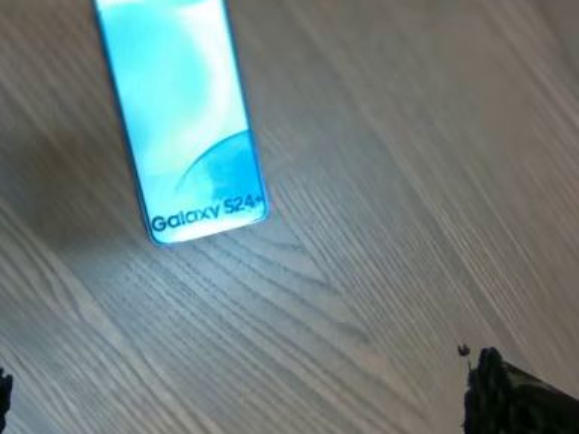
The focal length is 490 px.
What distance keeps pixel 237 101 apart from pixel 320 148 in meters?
0.067

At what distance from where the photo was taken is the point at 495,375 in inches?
3.62

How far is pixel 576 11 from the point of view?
0.366m

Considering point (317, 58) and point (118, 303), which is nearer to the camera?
point (118, 303)

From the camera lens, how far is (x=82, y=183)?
0.282 metres

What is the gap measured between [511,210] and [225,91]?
0.241 m

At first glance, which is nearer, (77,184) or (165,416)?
(77,184)

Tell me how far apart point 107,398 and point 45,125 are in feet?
0.565

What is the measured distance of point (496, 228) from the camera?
390mm

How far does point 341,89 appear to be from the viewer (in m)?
0.334

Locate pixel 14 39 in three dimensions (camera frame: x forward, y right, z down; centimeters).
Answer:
(26.1, -15.6, -10.1)

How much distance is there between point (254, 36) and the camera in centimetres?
31.0

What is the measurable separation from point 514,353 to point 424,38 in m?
0.255

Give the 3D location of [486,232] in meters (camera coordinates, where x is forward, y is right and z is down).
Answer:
(0.387, 0.148, 0.012)

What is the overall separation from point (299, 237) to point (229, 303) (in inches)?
2.52

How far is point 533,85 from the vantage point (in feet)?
1.274

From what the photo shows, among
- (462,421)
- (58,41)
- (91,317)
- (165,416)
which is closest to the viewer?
(58,41)

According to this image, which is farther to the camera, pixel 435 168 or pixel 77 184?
pixel 435 168

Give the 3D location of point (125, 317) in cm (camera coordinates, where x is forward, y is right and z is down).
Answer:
(29.9, -10.3, 6.3)

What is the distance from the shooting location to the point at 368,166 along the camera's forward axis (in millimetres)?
347

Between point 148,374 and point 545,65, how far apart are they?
0.368 meters

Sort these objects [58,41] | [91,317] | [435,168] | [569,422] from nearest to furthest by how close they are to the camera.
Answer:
[569,422]
[58,41]
[91,317]
[435,168]

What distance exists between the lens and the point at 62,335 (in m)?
0.286
